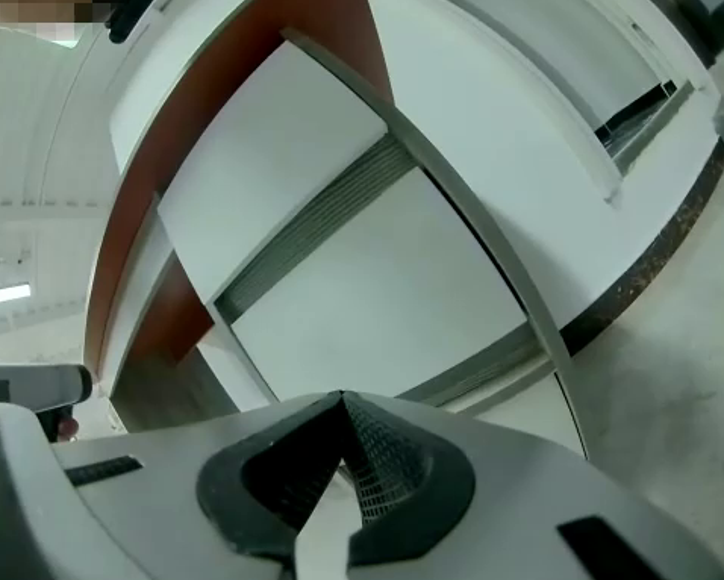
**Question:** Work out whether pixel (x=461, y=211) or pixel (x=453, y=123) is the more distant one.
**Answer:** pixel (x=453, y=123)

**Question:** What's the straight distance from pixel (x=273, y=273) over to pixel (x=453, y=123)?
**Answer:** ~54.8 centimetres

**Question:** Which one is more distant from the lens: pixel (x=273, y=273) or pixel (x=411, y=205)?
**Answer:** pixel (x=273, y=273)

